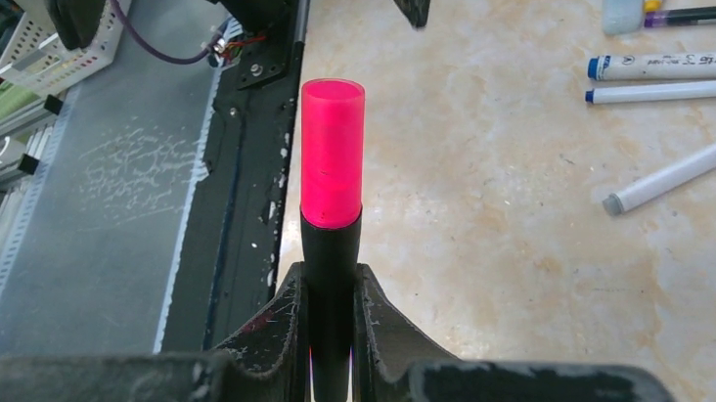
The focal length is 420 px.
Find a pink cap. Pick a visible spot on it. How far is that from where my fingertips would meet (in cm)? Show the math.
Where the fingertips would meet: pixel (335, 275), depth ≈ 14.9 cm
Pink cap: pixel (333, 101), depth ≈ 9.3 cm
Ahead = object depth − fingertip depth = 9.3 − 14.9 = -5.6 cm
Right of the fingertips ≈ 0.1 cm
Down from the fingertips ≈ -4.6 cm
Straight-line distance = √(ahead² + right² + down²) = √((-5.6)² + 0.1² + (-4.6)²) = 7.2 cm
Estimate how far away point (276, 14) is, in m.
0.479
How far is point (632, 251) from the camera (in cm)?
23.7
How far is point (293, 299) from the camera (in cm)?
10.8
